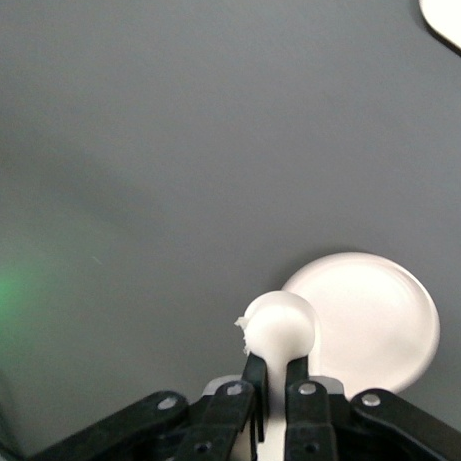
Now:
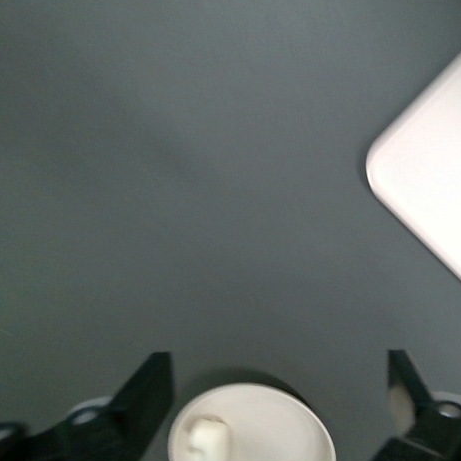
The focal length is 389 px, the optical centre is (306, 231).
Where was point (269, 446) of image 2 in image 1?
[363, 319]
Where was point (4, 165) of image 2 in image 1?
[62, 84]
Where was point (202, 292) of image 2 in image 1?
[274, 174]
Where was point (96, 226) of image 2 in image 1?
[160, 128]
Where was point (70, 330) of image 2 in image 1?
[152, 242]
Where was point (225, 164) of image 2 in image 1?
[277, 34]
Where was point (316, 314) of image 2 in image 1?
[389, 172]
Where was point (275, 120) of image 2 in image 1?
out of view
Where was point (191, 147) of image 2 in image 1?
[240, 23]
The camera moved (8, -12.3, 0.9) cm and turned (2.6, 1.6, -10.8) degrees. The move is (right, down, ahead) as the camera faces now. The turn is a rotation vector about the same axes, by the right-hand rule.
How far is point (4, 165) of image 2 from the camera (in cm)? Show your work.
In image 1: (62, 84)
Lens distortion: small
Without the rotation = (62, 84) rotated by (-2.6, -1.6, 10.8) degrees = (82, 58)
Parallax in y = 58 − 165 = -107 px
Pixels from centre = 58 − 231 = -173 px
Depth = (focal length × move down − pixels from centre × move ahead) / parallax = (389 × (-12.3) − (-173) × 0.9) / (-107) = (-4784.7 − (-155.7)) / (-107) = -4629 / (-107) = 43.3 cm
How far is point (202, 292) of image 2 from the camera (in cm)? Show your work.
In image 1: (274, 174)
Lens distortion: small
Without the rotation = (274, 174) rotated by (-2.6, -1.6, 10.8) degrees = (273, 186)
Parallax in y = 186 − 292 = -106 px
Pixels from centre = 186 − 231 = -45 px
Depth = (focal length × move down − pixels from centre × move ahead) / parallax = (389 × (-12.3) − (-45) × 0.9) / (-106) = (-4784.7 − (-40.5)) / (-106) = -4744.2 / (-106) = 44.8 cm
